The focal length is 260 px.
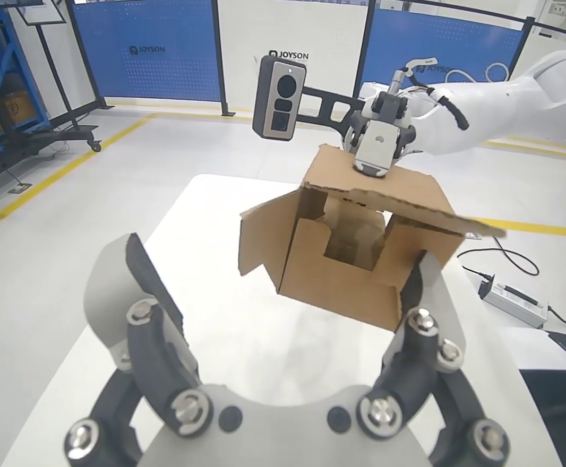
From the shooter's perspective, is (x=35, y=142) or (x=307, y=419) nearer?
(x=307, y=419)

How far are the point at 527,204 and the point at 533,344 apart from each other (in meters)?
1.733

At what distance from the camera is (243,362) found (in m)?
0.309

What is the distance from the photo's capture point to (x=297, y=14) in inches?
90.22

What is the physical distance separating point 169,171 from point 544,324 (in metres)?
2.360

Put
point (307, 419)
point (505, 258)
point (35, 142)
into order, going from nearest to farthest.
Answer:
point (307, 419)
point (505, 258)
point (35, 142)

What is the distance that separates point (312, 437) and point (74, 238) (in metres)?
1.684

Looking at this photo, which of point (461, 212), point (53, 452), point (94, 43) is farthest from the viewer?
point (94, 43)

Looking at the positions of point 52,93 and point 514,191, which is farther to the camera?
point 52,93

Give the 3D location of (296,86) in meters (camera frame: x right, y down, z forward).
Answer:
(0.012, -0.130, 0.224)

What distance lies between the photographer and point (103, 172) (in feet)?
6.081

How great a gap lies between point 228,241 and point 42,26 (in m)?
3.331

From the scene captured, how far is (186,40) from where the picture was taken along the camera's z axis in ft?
8.260

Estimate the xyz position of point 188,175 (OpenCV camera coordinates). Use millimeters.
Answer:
(-685, -418, 1862)

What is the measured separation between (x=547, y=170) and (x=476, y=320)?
2961 mm

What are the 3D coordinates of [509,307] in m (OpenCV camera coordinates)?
(1.005, 0.327, 1.048)

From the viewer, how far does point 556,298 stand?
3.732 feet

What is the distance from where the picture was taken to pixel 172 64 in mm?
2683

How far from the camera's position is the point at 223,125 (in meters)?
2.713

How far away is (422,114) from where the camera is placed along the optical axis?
30.5 cm

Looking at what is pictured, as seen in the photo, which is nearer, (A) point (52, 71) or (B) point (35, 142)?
(B) point (35, 142)

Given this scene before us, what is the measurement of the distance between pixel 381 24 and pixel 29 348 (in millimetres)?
3289

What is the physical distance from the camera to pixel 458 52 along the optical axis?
7.509ft
